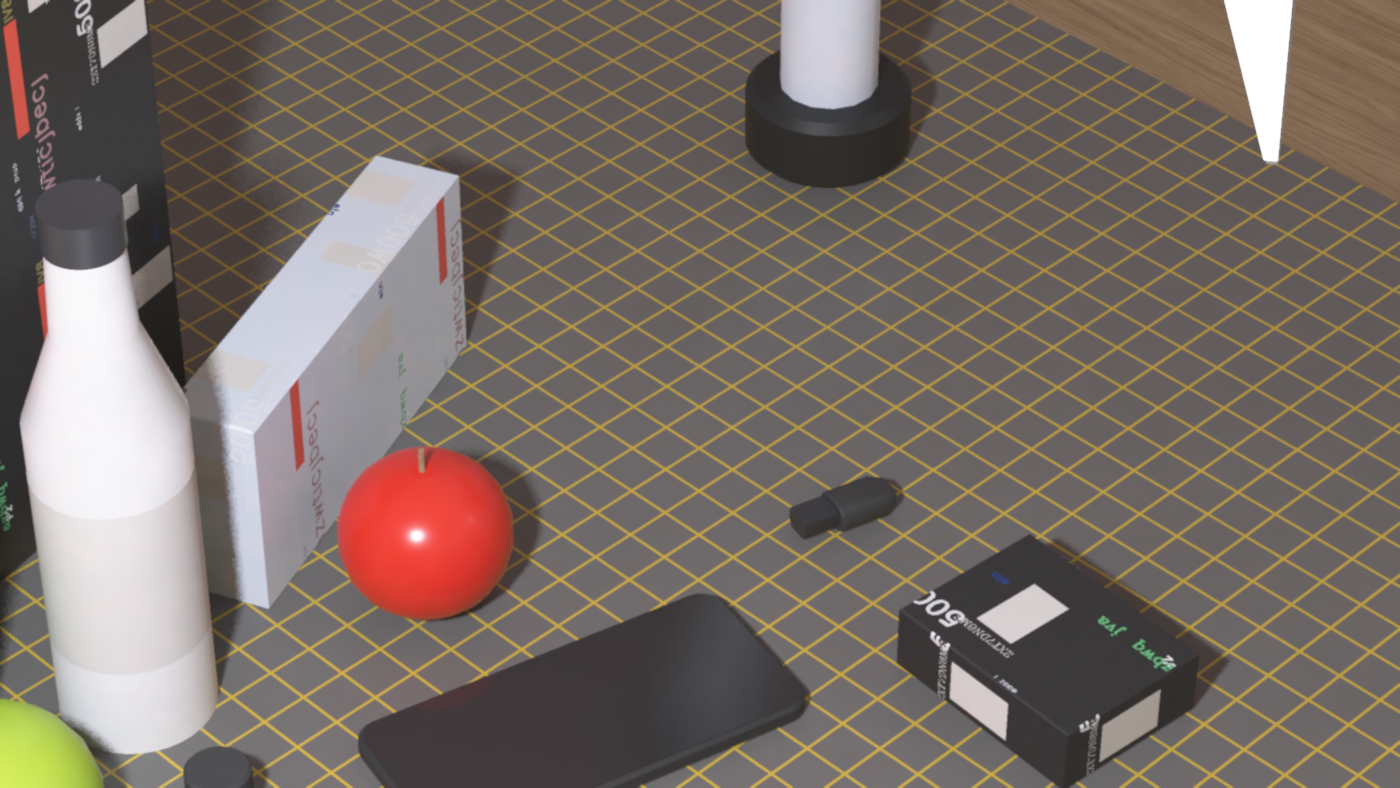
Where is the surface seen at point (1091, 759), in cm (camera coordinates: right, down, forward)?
(14.5, 13.5, 143.4)

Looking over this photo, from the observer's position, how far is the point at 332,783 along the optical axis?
1.435 meters

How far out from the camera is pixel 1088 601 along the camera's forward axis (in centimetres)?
147.1

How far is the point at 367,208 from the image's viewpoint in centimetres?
156.7

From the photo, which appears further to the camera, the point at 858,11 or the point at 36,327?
the point at 858,11

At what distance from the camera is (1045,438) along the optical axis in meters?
1.594

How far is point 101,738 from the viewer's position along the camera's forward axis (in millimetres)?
1445

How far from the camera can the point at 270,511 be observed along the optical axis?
4.881 feet

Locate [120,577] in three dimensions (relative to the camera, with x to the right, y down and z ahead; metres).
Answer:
(-0.208, 0.066, 1.393)

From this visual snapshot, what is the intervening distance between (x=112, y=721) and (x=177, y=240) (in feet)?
1.065

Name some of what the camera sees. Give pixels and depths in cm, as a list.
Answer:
- box (325, 374): 150.6 cm

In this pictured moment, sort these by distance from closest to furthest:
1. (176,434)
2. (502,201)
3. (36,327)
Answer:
1. (176,434)
2. (36,327)
3. (502,201)

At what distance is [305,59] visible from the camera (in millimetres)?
1813

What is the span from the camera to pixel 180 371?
5.204ft

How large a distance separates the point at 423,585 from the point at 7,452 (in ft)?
0.564

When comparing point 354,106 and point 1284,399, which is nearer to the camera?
point 1284,399

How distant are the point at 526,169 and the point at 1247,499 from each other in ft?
1.239

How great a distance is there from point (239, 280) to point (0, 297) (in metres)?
0.230
